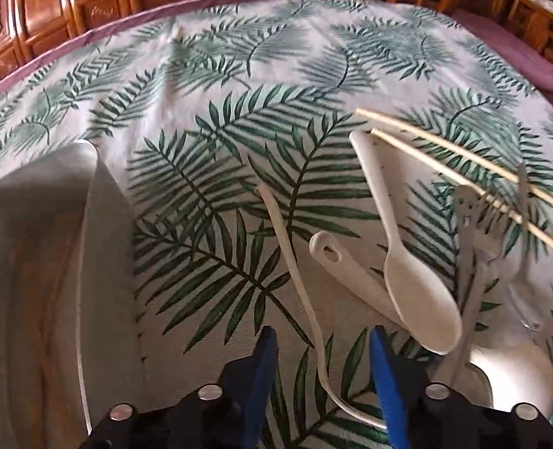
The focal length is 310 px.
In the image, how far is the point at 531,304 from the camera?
13.6 centimetres

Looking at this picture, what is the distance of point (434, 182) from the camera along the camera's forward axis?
187mm

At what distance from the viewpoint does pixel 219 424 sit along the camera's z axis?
6.7 centimetres

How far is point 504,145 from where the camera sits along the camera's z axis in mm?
216

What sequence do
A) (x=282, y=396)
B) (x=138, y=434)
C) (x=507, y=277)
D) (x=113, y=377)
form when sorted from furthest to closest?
(x=507, y=277)
(x=282, y=396)
(x=113, y=377)
(x=138, y=434)

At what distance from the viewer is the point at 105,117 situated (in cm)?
24.1

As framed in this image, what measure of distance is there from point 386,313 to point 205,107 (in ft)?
0.666

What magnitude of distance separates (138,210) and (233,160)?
69 mm

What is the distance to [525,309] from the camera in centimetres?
13.5

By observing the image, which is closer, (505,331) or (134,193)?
(505,331)

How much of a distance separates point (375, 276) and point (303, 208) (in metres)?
0.056

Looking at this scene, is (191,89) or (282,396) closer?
(282,396)

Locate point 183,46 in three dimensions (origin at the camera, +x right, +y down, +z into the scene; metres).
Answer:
(-0.118, -0.214, 0.311)

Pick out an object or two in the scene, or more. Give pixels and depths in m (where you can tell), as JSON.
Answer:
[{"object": "metal fork", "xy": [479, 228], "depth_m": 0.166}, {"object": "white oblong tray", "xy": [27, 268]}, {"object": "white flat scoop", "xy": [339, 262], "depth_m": 0.151}, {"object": "white spoon", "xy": [418, 288], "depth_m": 0.137}, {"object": "thin curved white handle", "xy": [297, 268], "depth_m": 0.156}]

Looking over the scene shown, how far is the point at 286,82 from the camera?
0.825 feet

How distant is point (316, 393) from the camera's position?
0.122 m

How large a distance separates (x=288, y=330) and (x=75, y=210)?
0.161 meters

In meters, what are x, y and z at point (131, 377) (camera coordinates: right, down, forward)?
(-0.067, 0.064, 0.112)
